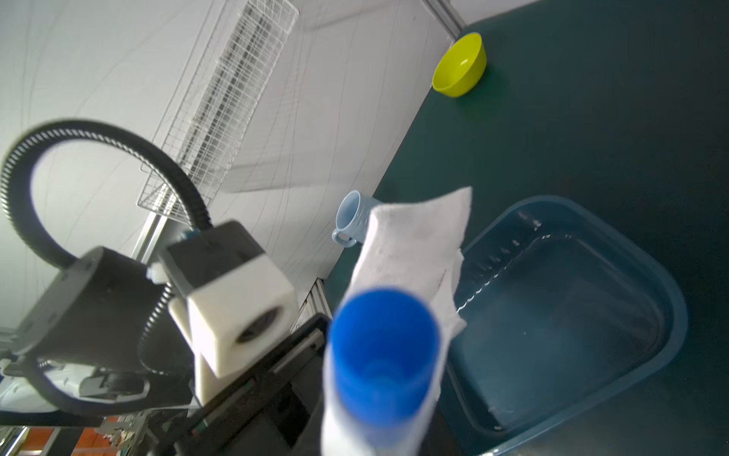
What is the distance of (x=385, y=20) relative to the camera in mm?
575

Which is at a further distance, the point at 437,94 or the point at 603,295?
the point at 437,94

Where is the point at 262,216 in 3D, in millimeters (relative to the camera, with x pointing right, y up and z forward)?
(-262, 14, 610)

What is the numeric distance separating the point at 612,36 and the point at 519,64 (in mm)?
130

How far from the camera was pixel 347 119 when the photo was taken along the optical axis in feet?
2.015

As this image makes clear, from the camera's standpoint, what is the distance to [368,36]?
22.55 inches

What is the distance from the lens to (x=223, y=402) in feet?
0.353

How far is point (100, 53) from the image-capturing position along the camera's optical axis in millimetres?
424

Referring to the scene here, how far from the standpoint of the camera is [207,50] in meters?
0.463

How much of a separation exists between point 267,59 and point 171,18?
6.14 inches

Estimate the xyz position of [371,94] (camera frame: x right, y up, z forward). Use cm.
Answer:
(0.0, 29.0, 61.6)

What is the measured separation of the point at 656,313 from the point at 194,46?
71.3 cm

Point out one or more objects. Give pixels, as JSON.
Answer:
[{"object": "white cloth", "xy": [414, 253]}]

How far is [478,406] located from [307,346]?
26.2 cm

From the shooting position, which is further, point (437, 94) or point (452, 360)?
point (437, 94)

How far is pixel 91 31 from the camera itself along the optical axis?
1.355ft

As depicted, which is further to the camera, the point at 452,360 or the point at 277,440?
the point at 452,360

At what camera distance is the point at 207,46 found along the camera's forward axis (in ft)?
1.514
